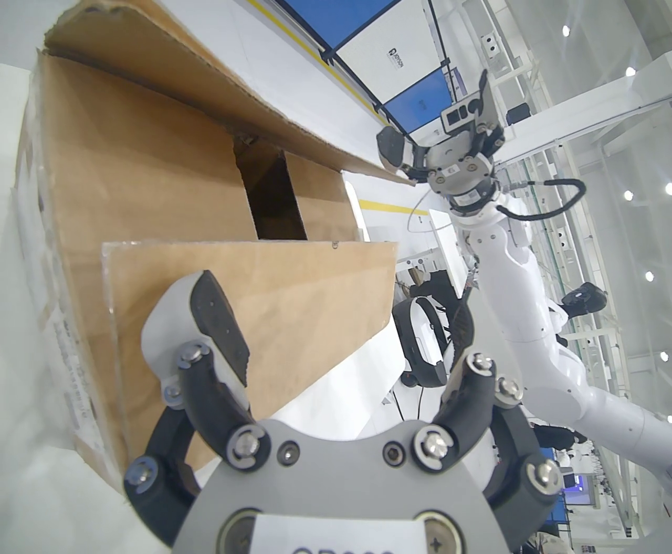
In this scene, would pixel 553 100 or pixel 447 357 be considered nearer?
pixel 447 357

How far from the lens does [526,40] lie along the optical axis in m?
4.639

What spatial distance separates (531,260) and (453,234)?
177.5 centimetres

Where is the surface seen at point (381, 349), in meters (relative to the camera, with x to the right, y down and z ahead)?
(0.111, 0.192, 0.672)

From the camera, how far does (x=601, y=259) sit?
5.391 m

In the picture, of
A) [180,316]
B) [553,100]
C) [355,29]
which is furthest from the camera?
[553,100]

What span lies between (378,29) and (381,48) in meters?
0.245

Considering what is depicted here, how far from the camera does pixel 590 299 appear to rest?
1.521 m

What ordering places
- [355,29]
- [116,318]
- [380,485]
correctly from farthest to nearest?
1. [355,29]
2. [116,318]
3. [380,485]

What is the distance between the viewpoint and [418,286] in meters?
2.618

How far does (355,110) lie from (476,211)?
3.156 meters

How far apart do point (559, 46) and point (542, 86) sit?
76.9 centimetres

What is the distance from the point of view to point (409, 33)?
2396mm

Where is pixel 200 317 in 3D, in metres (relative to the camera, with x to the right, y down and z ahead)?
(-0.047, 0.013, 0.083)

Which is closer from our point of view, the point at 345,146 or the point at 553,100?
the point at 345,146

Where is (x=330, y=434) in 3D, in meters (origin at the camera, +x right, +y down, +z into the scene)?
(-0.019, 0.279, 0.437)

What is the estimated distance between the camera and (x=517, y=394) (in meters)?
0.078

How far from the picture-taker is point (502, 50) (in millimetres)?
4747

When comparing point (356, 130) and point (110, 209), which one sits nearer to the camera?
point (110, 209)

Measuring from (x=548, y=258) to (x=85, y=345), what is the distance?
7.908m

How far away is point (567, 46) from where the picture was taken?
422.0 cm

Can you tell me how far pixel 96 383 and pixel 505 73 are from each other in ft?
25.536

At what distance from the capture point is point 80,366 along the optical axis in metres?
0.109
